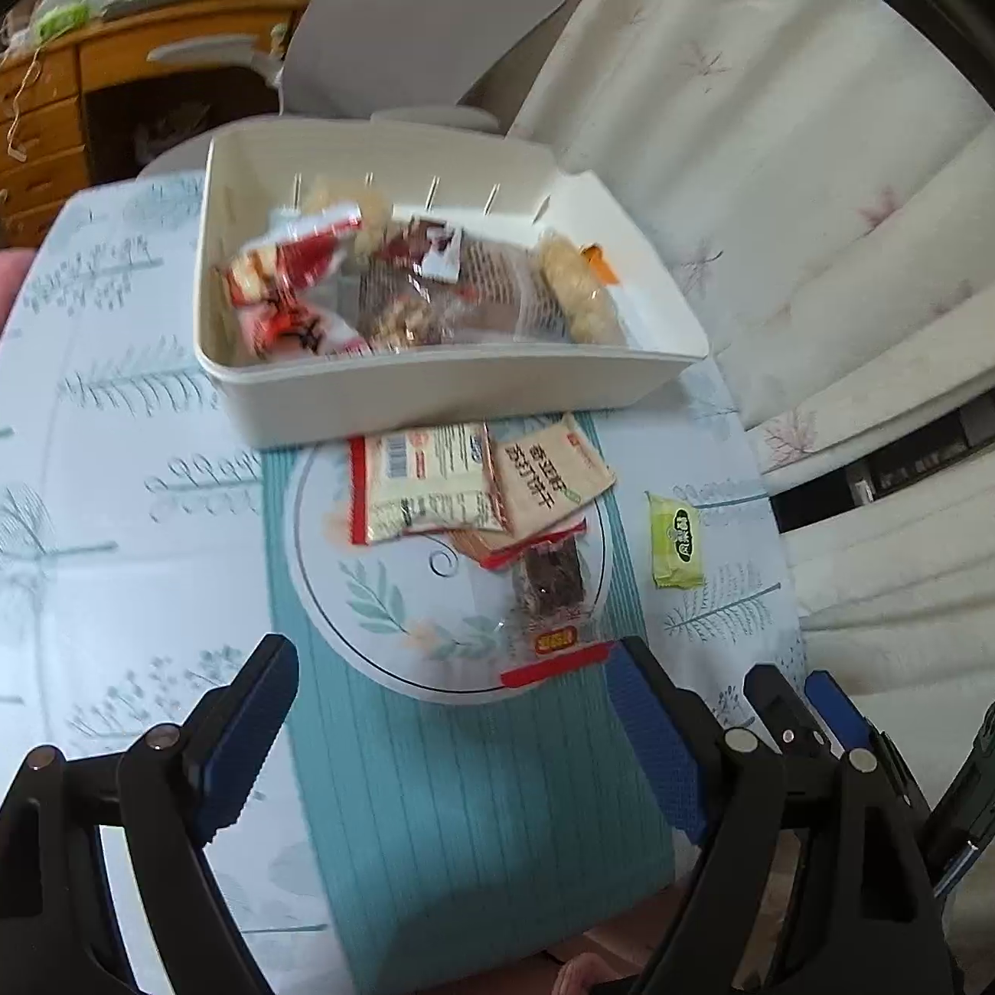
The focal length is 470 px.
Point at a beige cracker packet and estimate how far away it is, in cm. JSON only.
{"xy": [418, 478], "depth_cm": 25.4}
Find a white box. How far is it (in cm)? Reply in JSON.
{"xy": [345, 395], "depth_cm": 21.5}
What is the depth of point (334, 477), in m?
0.26
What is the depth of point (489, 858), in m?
0.22
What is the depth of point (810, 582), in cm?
34.0
